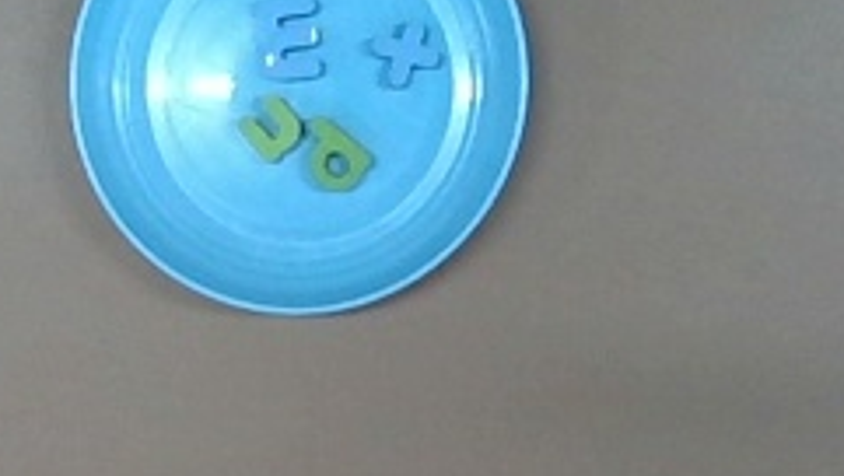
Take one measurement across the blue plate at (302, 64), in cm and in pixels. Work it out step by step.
Physical size ≈ 19.9 cm
Edges: (71, 80), (527, 80)
Apparent size = 527 − 71 = 456 px
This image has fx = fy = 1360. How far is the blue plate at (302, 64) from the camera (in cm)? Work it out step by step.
Distance = focal length × physical size / apparent size = 1360 × 19.9 / 456 = 59.4 cm
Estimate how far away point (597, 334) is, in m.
0.623
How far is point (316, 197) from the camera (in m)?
0.615
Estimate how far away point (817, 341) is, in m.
0.619
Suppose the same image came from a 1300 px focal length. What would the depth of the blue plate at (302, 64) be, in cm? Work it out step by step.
Distance = focal length × physical size / apparent size = 1300 × 19.9 / 456 = 56.7 cm
